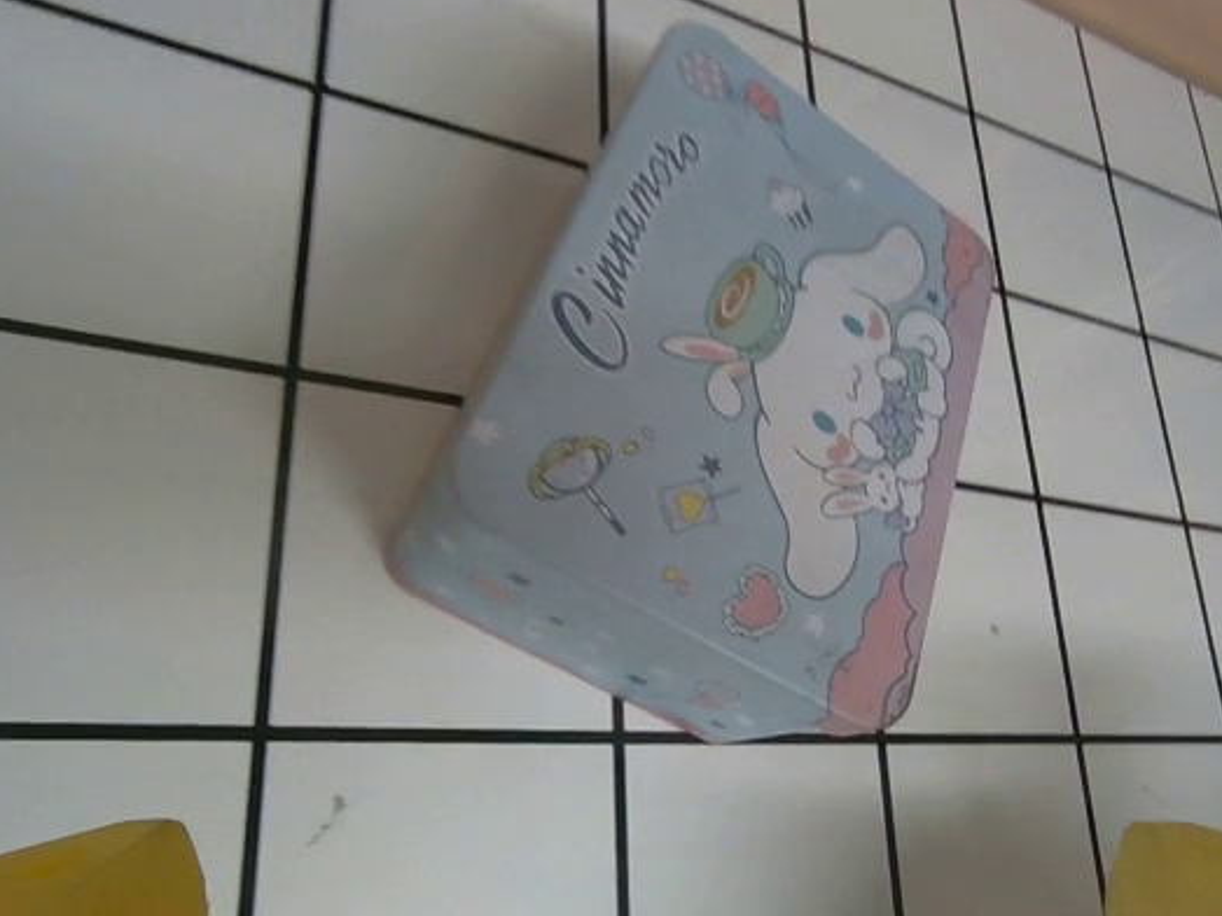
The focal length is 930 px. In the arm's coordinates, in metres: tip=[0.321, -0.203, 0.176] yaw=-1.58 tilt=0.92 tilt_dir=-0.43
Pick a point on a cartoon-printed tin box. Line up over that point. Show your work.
Cartoon-printed tin box: at (685, 494)
Spot straight below the gripper: (337, 866)
Error right in the picture ≈ 0.055 m
Error up in the picture ≈ 0.084 m
Picture right, in the arm's axes = (cos(yaw), sin(yaw)) = (cos(-1.58), sin(-1.58)) = (-0.009, -1.000)
Picture up, in the arm's axes = (-sin(yaw), cos(yaw)) = (1.000, -0.009)
Move = error right × picture right + error up × picture up = 0.055 × (-0.009, -1.000) + 0.084 × (1.000, -0.009) = (0.084, -0.056) m
Target = tip + move = (0.321, -0.203) + (0.084, -0.056) = (0.405, -0.259) m
Length of the move = √(0.084² + (-0.056)²) = 0.101 m
Lined up to begin with (within 0.02 m)? 0.101 ≥ 0.02, so no
